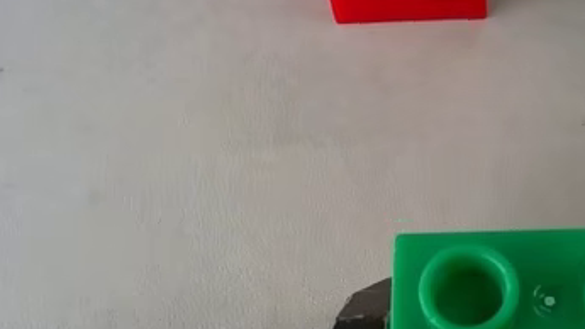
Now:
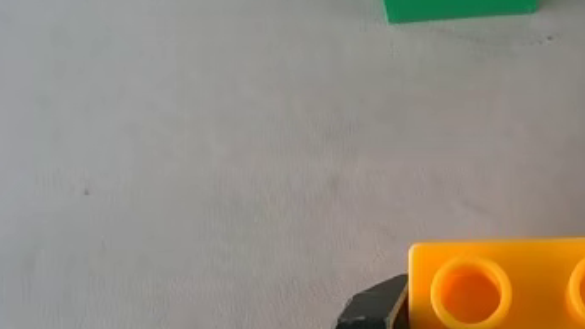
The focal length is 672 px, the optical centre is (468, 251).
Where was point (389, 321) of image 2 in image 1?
on the gripper
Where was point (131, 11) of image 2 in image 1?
out of view
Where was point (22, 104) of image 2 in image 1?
out of view
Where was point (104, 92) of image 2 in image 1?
out of view
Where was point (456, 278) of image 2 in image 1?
moved
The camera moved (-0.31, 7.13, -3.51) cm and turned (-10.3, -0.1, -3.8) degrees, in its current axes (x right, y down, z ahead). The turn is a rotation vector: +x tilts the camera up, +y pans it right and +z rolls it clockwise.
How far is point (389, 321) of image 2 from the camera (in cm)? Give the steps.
Match in image 1: it moves with the camera, so can't triangulate
Depth ≈ 8.0 cm
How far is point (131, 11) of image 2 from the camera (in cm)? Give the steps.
Match in image 1: out of view, so can't triangulate
Depth ≈ 13.8 cm
